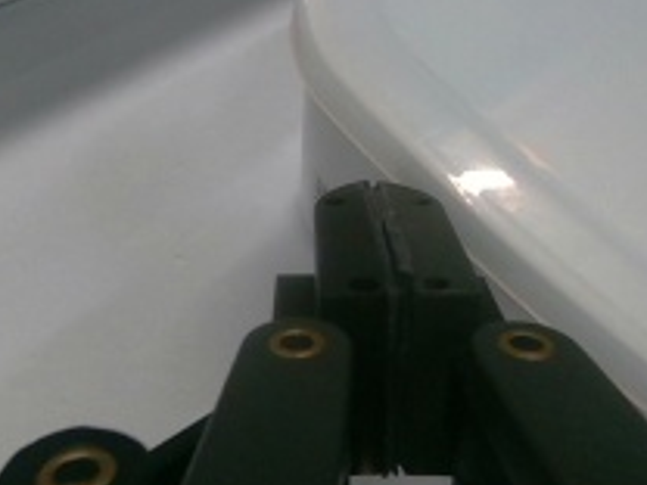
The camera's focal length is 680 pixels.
which one closer to camera, pixel (300, 306) or pixel (334, 439)?
Should be pixel (334, 439).

Give me the depth of pixel (129, 175).
The camera is 16.7 cm from pixel (129, 175).

What's the camera depth reading for pixel (122, 88)?
I'd say 18.1 cm.

If you measured straight from pixel (7, 23) to pixel (300, 306) with a ruler, what would you get?
Approximately 14.5 cm.

